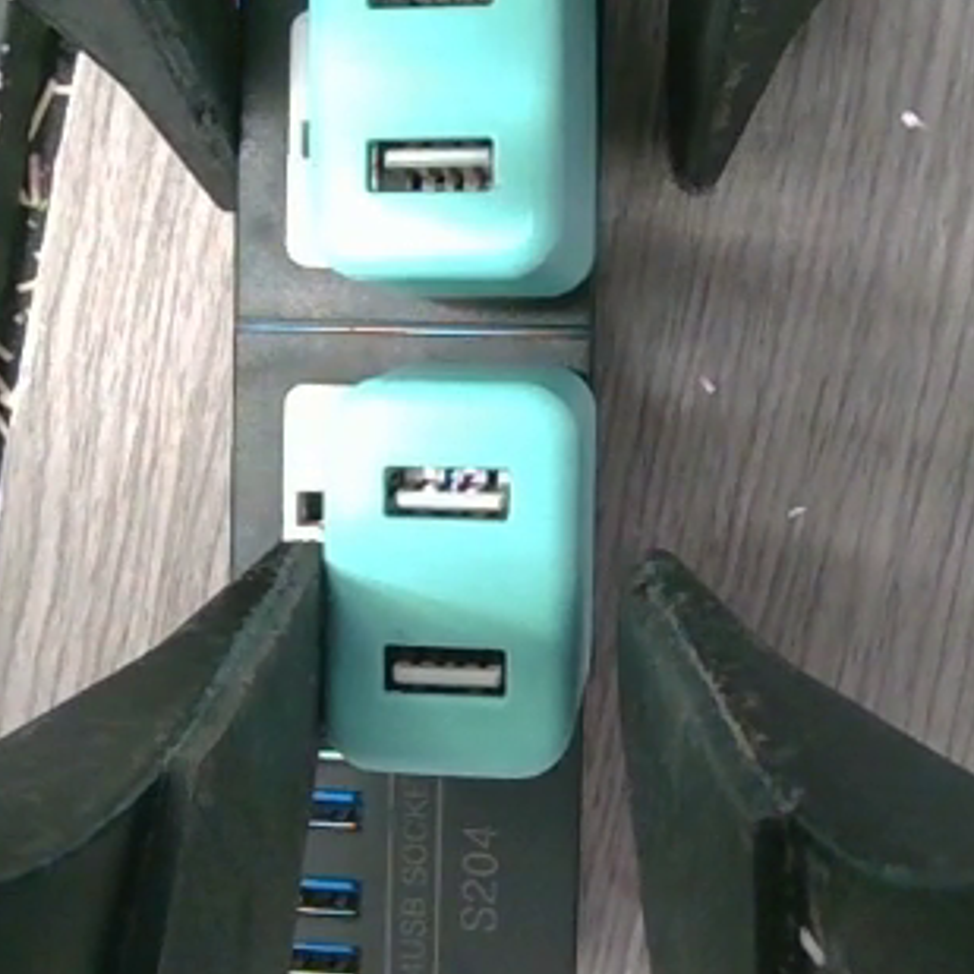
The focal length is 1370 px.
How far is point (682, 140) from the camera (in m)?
0.191
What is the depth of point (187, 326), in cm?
21.4
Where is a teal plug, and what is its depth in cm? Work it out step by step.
Location: (455, 490)
Endpoints: (451, 773), (461, 367)
Span in the image = √((461 - 451)² + (773 - 367)²) = 406 px
Actual span ≈ 4.1 cm
Depth = focal length · actual span / span in the image = 1370 · 4.1 / 406 = 13.8 cm
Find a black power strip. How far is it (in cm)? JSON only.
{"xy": [436, 915], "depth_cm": 17.8}
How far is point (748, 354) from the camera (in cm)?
20.6
